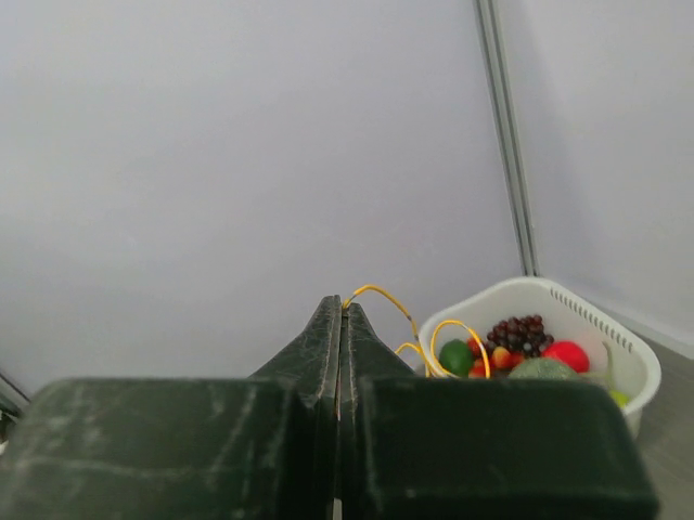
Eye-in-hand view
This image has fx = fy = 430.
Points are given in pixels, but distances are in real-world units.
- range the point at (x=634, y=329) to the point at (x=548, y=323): 16.9 cm
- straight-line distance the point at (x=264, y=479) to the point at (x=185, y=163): 71.1 cm
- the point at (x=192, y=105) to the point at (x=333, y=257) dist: 36.8 cm
